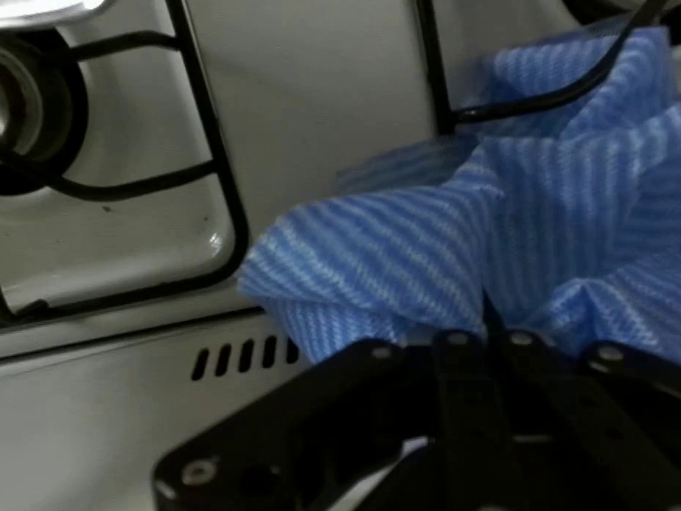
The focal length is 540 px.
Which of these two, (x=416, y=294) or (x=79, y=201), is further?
(x=79, y=201)

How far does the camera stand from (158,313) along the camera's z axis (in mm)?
277

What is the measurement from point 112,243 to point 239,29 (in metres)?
0.129

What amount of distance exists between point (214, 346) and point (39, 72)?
0.513 feet

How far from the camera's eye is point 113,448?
213mm

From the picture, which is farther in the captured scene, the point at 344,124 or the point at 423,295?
the point at 344,124

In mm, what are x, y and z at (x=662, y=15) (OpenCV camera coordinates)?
(149, -111, 246)

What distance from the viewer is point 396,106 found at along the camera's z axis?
0.800ft

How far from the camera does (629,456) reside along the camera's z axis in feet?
0.263

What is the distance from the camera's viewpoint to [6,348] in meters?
0.287

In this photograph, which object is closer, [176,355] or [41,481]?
[41,481]

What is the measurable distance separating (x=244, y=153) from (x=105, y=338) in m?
0.124

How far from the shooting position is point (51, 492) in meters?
0.202

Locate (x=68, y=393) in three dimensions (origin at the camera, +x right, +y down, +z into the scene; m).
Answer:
(-0.124, 0.063, 0.251)

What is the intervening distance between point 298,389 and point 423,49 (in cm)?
18.2

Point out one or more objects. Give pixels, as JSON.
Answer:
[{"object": "burner grate", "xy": [544, 102]}]

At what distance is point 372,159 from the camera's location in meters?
0.248

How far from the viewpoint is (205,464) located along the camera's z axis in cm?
8.7
